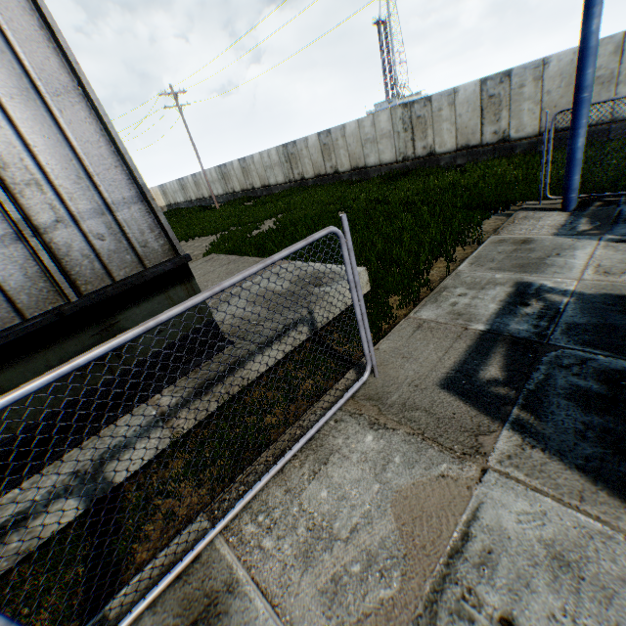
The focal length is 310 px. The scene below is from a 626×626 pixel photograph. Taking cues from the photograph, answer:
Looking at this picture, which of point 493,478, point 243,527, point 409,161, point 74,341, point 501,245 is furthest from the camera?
point 409,161

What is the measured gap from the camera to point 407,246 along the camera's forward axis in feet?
26.6

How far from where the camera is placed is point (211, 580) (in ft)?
8.68

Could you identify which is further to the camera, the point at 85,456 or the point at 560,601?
the point at 85,456

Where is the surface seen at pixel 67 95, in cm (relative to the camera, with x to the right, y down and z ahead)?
(-305, -269, 388)

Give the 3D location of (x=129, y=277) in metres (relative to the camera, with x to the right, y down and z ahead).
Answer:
(-2.44, -0.47, 4.16)

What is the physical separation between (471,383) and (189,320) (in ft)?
13.4

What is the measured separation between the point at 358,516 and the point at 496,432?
1.60 metres

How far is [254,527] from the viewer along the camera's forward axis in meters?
2.93

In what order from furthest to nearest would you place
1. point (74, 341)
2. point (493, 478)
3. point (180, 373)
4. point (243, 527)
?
point (180, 373) > point (74, 341) > point (243, 527) > point (493, 478)

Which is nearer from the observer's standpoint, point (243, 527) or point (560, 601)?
point (560, 601)

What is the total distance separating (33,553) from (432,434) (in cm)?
438

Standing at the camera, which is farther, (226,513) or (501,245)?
(501,245)

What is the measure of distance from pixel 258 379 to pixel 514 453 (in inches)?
138

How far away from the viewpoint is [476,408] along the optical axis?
344 centimetres

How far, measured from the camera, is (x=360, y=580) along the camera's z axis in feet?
7.83

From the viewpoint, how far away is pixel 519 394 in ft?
11.3

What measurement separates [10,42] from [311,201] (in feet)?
50.2

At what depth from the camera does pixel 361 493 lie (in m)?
2.96

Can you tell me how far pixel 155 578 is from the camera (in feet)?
9.09

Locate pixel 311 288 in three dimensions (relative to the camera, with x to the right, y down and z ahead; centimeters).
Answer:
(-3, -50, 624)

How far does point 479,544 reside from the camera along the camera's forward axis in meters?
2.39

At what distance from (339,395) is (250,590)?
2.16 metres
